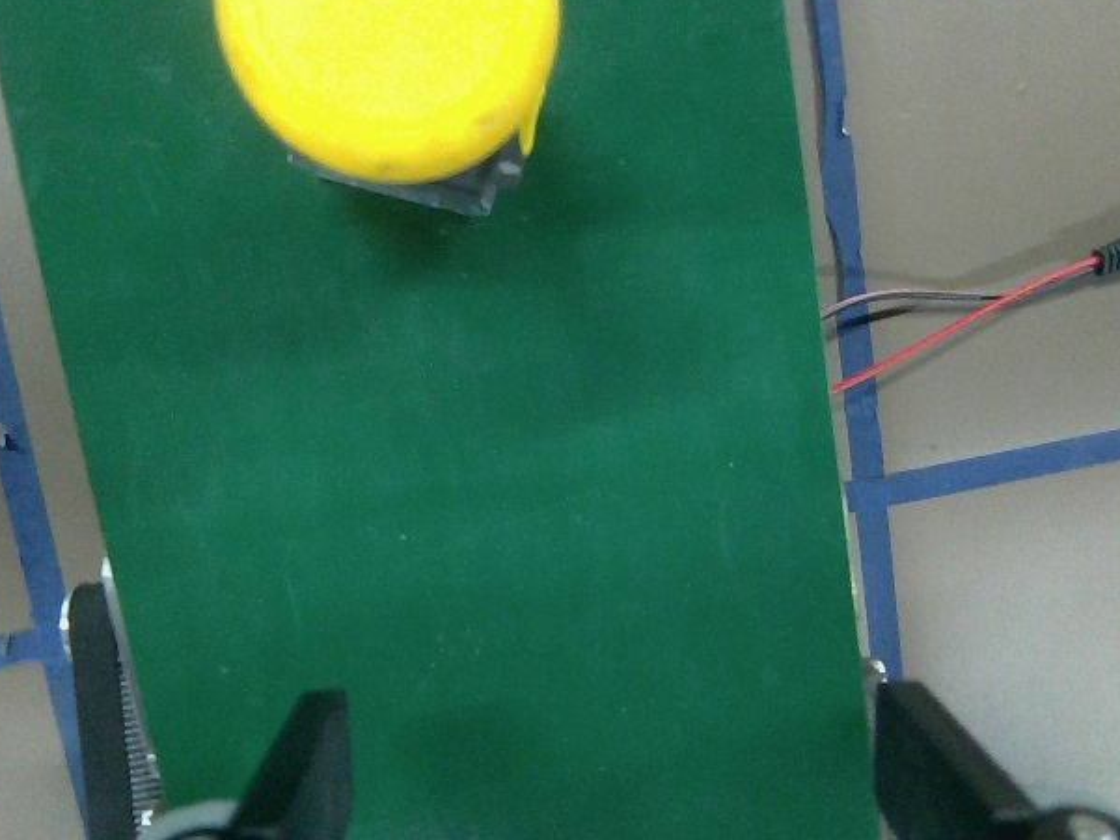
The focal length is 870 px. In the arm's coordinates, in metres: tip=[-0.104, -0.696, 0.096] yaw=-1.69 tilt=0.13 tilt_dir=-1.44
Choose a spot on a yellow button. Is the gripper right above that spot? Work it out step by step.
Yellow button: pixel (396, 62)
Where the gripper would land: (584, 657)
Error right in the picture ≈ -0.033 m
Error up in the picture ≈ 0.105 m
Picture right, in the arm's axes = (cos(yaw), sin(yaw)) = (cos(-1.69), sin(-1.69)) = (-0.119, -0.993)
Picture up, in the arm's axes = (-sin(yaw), cos(yaw)) = (0.993, -0.119)
Move = error right * picture right + error up * picture up = -0.033 * (-0.119, -0.993) + 0.105 * (0.993, -0.119) = (0.108, 0.020) m
Goal = tip + move = (-0.104, -0.696) + (0.108, 0.020) = (0.004, -0.676) m
Distance to move = sqrt(0.108^2 + 0.020^2) = 0.110 m
Lined up (within 0.02 m)? 0.110 >= 0.02, so no
